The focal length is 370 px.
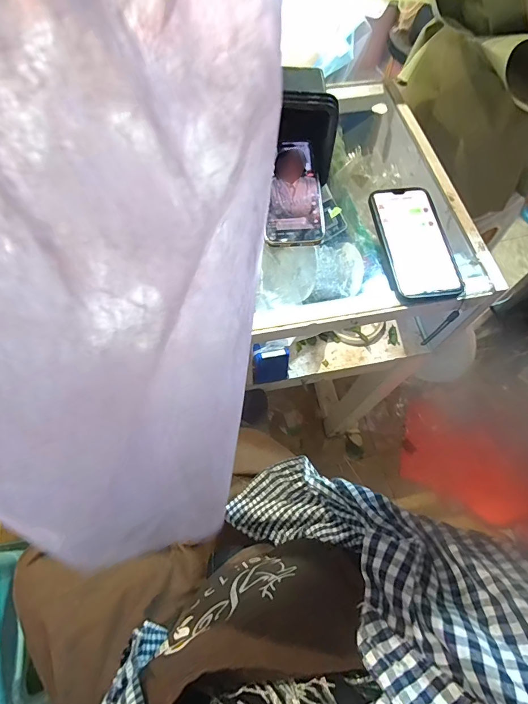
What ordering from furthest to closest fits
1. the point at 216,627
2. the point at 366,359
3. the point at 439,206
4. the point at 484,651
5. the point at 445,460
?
the point at 445,460, the point at 366,359, the point at 439,206, the point at 216,627, the point at 484,651

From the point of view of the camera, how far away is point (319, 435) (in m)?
1.096

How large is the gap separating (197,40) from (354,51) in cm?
138.3

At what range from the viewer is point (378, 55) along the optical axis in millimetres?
1313

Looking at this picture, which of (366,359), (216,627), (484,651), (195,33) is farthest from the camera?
(366,359)

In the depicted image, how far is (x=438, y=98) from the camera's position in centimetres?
60.0

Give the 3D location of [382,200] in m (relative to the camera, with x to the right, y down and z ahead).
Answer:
(0.147, -0.186, 0.457)

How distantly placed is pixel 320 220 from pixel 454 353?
0.337 m

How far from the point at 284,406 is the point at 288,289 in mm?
681

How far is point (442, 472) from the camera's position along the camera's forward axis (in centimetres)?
107.1

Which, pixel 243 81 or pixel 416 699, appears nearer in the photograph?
pixel 243 81

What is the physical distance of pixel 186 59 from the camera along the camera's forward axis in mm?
74

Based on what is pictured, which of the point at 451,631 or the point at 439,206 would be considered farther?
the point at 439,206

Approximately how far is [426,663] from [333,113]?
0.465 metres

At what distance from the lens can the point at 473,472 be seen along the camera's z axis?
1.028 meters

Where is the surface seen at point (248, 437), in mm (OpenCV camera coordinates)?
(-20, 116, 502)

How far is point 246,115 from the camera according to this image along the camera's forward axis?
78mm

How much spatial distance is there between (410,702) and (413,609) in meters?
0.032

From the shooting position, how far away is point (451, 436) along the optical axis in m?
1.066

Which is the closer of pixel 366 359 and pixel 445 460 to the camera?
pixel 366 359

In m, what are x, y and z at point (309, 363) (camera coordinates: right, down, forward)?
(0.069, 0.017, 0.563)

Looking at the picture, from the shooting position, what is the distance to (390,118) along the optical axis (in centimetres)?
58.5

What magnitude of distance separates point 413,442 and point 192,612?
0.956 m
